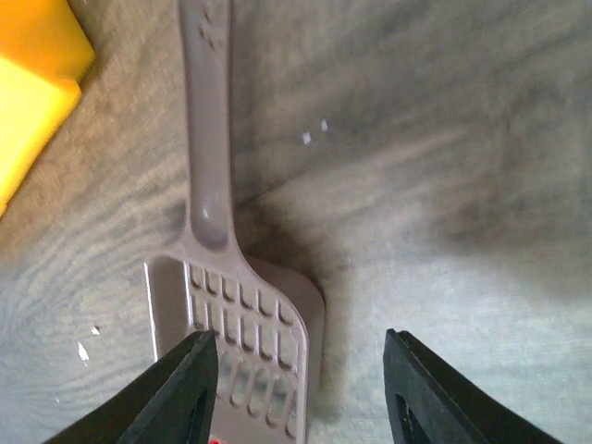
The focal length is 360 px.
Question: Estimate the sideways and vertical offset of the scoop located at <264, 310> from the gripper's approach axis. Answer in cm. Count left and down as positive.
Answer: (+1.6, +3.5)

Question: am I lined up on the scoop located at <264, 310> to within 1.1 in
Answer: no

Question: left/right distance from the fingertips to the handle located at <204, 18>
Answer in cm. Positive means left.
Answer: +3.6

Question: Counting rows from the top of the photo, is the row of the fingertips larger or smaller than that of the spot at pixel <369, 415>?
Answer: smaller

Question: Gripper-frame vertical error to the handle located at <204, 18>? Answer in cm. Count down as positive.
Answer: -8.4

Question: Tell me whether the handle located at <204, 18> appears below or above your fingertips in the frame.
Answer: above

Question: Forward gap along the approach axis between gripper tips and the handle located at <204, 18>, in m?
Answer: 0.081

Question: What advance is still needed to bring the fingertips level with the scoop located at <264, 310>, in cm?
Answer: 6.1

